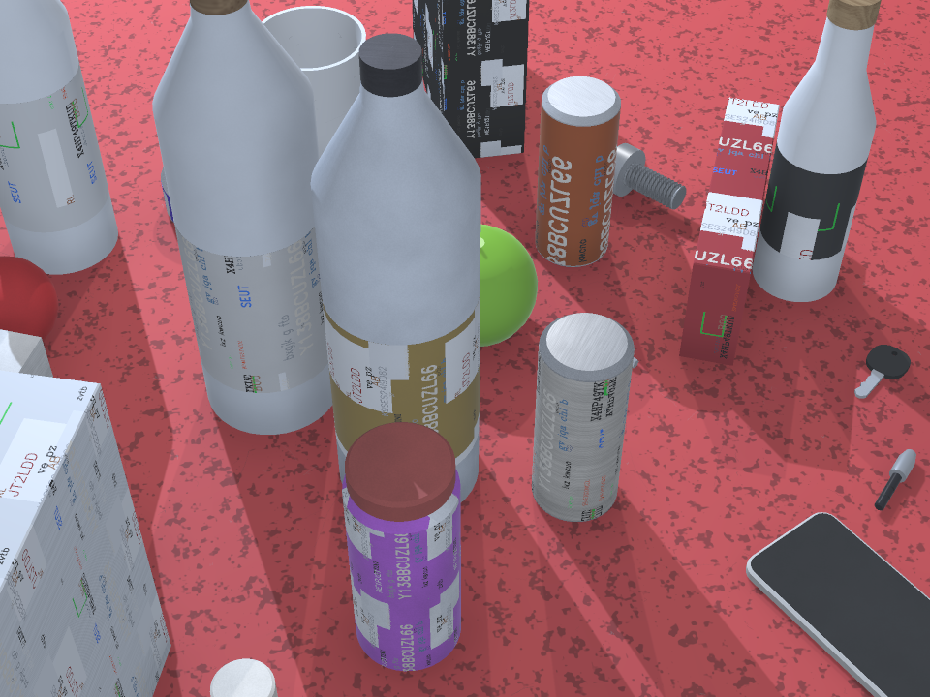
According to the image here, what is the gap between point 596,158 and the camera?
3.164 feet

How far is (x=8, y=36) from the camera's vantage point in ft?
2.941

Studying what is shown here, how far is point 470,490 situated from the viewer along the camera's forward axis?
0.894 meters

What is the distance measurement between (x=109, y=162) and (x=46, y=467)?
0.544m

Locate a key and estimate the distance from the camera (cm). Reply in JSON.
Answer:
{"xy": [883, 367], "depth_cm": 96.4}

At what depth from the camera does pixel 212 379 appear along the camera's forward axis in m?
0.913

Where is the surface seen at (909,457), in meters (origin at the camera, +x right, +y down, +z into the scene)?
(0.278, 0.068, 0.901)

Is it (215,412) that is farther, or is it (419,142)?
(215,412)

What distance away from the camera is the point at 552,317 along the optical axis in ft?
3.291

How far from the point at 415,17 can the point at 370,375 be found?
502 mm

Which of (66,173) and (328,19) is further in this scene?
(328,19)

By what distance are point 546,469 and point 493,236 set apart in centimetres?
17.7

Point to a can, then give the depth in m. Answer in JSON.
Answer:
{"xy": [576, 170], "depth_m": 0.970}

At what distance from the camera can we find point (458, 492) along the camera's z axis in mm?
727

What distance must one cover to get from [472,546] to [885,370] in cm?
31.1

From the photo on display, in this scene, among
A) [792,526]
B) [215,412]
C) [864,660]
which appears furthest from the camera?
[215,412]

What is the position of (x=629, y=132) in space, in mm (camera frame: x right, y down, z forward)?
(131, -173, 1149)

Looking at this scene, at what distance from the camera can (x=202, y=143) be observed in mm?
762

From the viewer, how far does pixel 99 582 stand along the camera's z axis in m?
0.691
